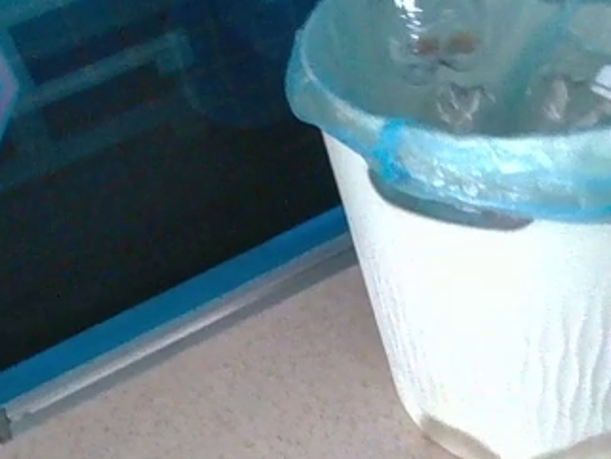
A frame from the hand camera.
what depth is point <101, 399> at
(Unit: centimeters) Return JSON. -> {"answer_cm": 65.7}
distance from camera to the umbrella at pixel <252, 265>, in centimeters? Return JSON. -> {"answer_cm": null}
